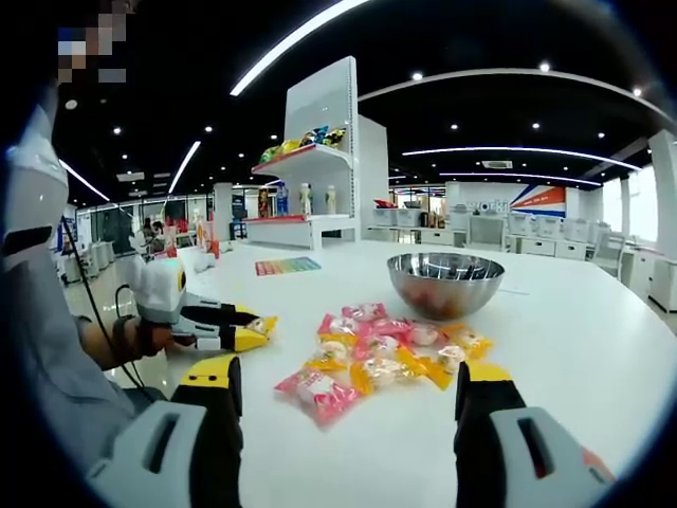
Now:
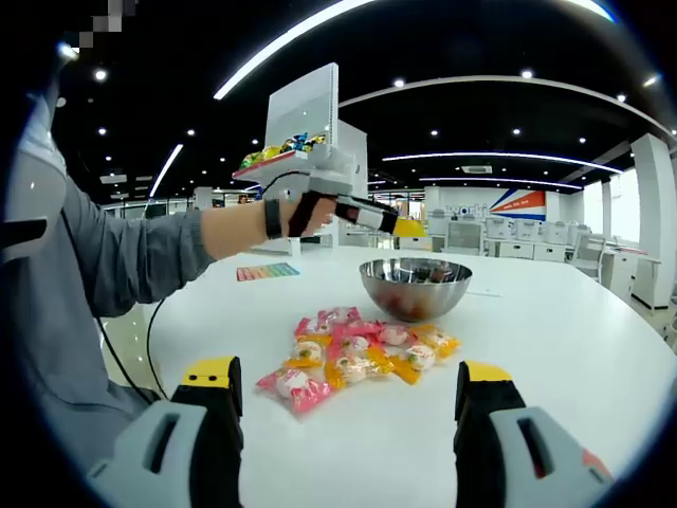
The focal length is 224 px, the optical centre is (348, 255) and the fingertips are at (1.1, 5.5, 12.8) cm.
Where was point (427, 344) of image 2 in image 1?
[459, 345]
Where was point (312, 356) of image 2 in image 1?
[337, 357]
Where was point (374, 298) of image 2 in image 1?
[403, 295]
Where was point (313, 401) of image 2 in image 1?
[338, 408]
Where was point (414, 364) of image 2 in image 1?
[446, 367]
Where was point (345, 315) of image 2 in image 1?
[371, 313]
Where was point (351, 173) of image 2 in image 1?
[372, 167]
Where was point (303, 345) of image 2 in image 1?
[326, 345]
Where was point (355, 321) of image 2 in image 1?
[382, 319]
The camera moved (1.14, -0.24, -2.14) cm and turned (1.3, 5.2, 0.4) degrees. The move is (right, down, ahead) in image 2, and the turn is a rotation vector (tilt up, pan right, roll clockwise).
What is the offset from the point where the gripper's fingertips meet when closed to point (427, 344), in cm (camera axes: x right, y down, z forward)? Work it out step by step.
Same point in image 1: (459, 345)
Lens distortion: too large to triangulate
Depth by eye: about 25.9 cm
Right of the camera: about 10.1 cm
Down from the camera: about 11.6 cm
From the fingertips = (right, down, depth) - fingertips = (10.1, 11.6, 25.9) - (1.1, 5.5, 12.8) = (9.0, 6.1, 13.1) cm
Between the fingers? no
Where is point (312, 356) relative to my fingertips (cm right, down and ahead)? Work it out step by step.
Same point in image 1: (337, 357)
Lens distortion: small
Without the rotation = (337, 357) rotated by (-1.3, -5.2, -0.4) degrees = (317, 364)
Parallax in y = 364 - 356 = 8 px, too small to triangulate
Depth by eye: about 24.7 cm
Right of the camera: about -4.3 cm
Down from the camera: about 12.1 cm
From the fingertips = (right, down, depth) - fingertips = (-4.3, 12.1, 24.7) - (1.1, 5.5, 12.8) = (-5.4, 6.6, 11.9) cm
Between the fingers? no
